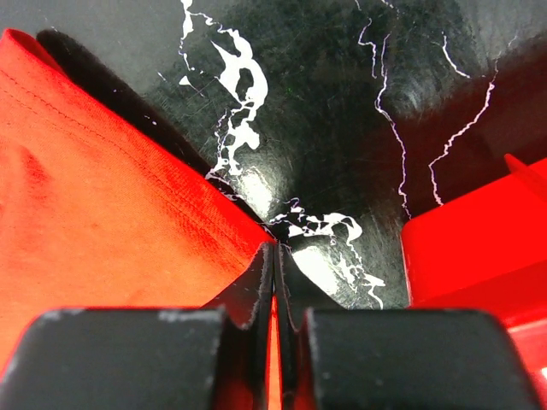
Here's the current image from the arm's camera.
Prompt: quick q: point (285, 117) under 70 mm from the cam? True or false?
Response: False.

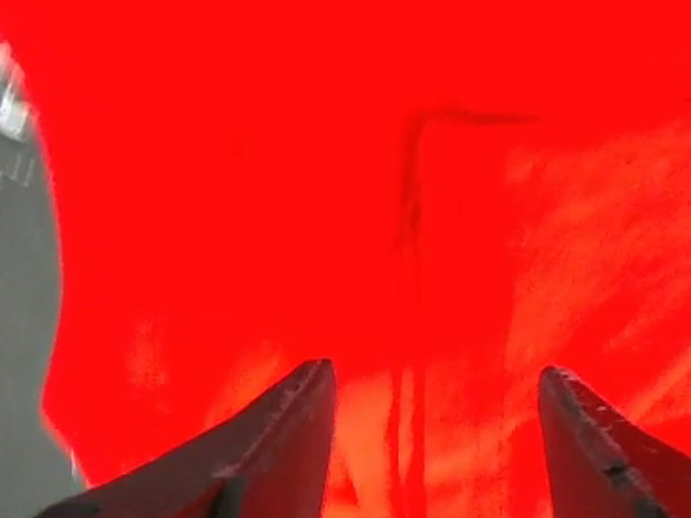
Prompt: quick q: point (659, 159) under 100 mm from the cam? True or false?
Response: False.

